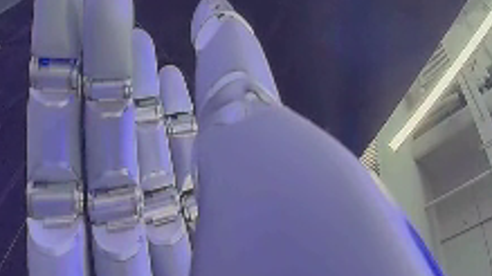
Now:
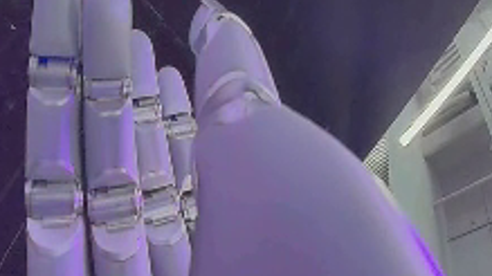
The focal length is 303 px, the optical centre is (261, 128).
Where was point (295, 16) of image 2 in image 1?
[281, 27]
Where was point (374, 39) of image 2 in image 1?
[360, 46]
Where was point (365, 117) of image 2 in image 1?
[354, 124]
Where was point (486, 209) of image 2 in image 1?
[477, 209]
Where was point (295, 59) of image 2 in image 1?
[282, 69]
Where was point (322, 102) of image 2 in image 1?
[310, 111]
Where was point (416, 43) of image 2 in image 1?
[403, 49]
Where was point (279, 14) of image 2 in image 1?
[265, 25]
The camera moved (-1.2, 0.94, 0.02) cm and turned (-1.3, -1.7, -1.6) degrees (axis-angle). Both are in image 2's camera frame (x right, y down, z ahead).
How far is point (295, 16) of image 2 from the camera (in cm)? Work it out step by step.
In image 1: (281, 27)
Lens distortion: too large to triangulate
Depth ≈ 117.3 cm
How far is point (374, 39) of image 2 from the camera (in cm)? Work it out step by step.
In image 1: (360, 46)
Lens distortion: too large to triangulate
Depth ≈ 122.5 cm
